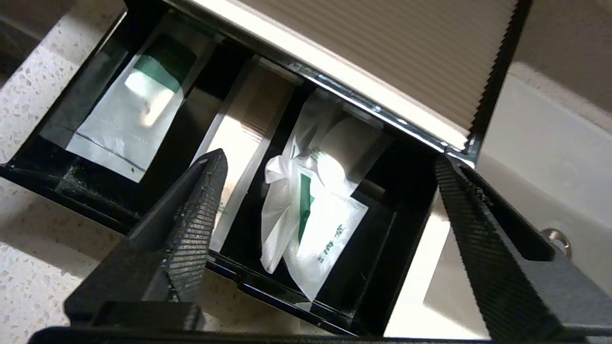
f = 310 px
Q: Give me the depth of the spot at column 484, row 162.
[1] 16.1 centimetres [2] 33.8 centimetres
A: 2
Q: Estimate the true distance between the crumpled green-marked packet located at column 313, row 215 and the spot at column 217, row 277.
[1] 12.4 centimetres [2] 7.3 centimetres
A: 2
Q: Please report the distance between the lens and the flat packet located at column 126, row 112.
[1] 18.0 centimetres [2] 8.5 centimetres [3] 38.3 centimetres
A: 1
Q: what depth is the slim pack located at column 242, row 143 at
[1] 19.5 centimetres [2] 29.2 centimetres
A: 1
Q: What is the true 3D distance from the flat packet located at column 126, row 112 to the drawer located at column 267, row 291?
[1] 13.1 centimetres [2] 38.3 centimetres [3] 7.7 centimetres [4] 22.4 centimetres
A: 1
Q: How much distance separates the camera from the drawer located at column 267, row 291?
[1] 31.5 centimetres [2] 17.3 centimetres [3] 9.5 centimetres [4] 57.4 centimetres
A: 2
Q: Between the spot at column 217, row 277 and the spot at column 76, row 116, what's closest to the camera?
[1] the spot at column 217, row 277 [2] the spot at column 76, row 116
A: 2
